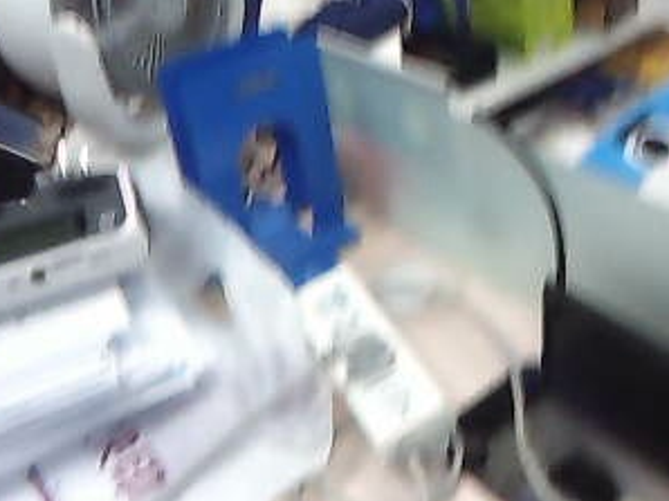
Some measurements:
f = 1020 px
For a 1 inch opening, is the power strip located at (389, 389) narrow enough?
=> no
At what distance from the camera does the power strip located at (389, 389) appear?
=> 72.5 centimetres
